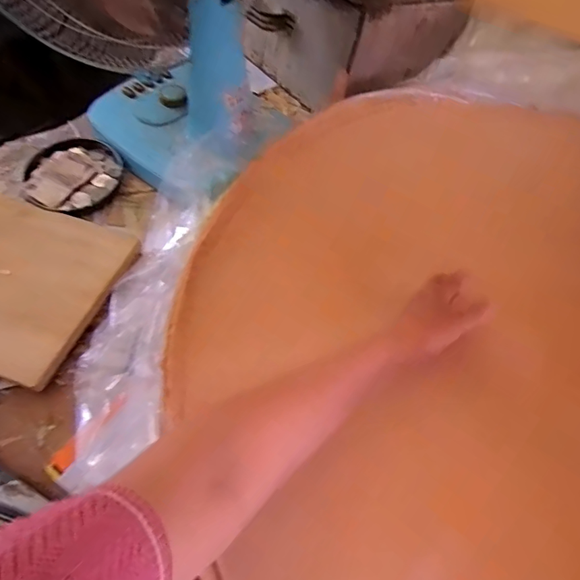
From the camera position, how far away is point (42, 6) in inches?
18.46

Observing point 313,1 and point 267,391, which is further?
point 313,1

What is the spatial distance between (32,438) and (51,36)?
1.484ft

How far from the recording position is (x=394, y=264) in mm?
576

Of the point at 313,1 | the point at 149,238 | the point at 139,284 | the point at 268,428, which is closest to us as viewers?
the point at 268,428

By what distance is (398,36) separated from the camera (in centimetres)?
69.2

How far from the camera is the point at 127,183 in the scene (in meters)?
0.645

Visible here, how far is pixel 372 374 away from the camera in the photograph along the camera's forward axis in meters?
0.400

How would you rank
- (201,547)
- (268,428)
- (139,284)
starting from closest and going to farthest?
(201,547)
(268,428)
(139,284)

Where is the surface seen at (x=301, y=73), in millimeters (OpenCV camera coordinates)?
(20, -370, 769)

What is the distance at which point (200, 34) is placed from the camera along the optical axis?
50.9 centimetres

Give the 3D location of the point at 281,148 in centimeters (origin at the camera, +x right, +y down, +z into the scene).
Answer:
(-1.2, -18.7, 59.1)

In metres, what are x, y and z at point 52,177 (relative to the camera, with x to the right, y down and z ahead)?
(-0.335, -0.158, 0.623)

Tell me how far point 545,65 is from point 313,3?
38.6 cm

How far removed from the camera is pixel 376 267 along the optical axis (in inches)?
22.40

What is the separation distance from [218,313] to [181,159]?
20.9 cm

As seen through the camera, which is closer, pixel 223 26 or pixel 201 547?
pixel 201 547

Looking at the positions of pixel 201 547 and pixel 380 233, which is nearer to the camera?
pixel 201 547

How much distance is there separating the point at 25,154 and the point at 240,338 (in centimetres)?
46.8

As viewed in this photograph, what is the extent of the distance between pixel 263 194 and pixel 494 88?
0.480 m

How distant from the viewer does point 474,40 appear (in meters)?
0.738

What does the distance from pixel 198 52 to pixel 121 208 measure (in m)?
0.236

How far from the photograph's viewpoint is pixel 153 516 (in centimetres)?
24.6
